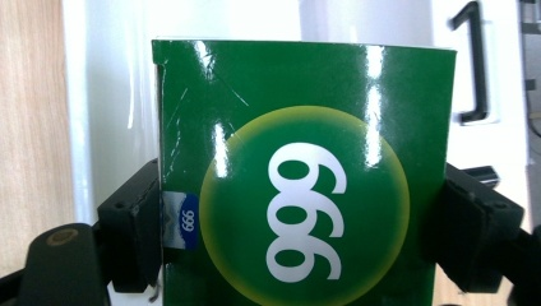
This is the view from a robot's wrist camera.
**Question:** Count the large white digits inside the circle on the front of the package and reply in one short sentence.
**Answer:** There are three large white digits inside the circle.

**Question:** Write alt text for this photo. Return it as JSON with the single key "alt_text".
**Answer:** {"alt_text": "A glossy green box marked 999 or 666 in white on a lighter green circle, between two black gripper fingers."}

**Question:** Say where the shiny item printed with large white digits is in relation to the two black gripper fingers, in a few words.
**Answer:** Between the two gripper fingers

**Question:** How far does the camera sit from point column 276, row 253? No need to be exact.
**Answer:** around 3 inches

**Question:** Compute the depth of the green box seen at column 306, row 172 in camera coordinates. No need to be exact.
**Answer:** around 3 inches

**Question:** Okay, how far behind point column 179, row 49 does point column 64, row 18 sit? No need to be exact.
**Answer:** around 6 inches

